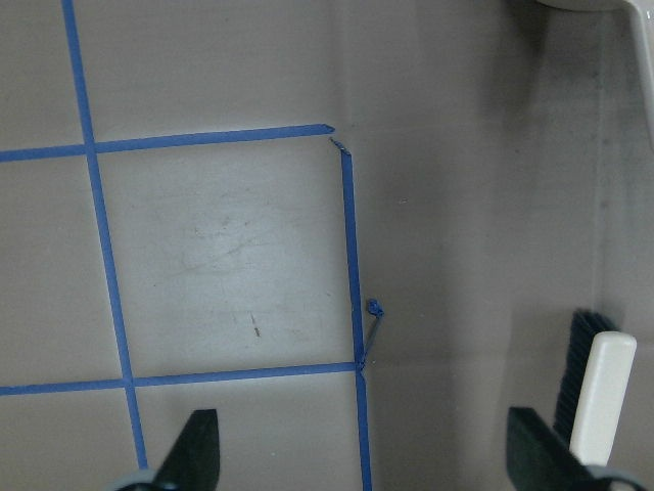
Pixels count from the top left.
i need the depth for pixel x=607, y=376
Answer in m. Roughly 0.43 m from the viewpoint.
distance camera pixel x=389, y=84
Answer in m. The camera is 0.44 m from pixel x=389, y=84.
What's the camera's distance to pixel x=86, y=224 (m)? Looks like 0.46 m.
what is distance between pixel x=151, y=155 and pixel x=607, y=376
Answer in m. About 0.47 m.
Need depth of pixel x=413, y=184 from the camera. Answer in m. It's about 0.46 m away.
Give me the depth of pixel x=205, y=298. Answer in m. Close to 0.48 m.
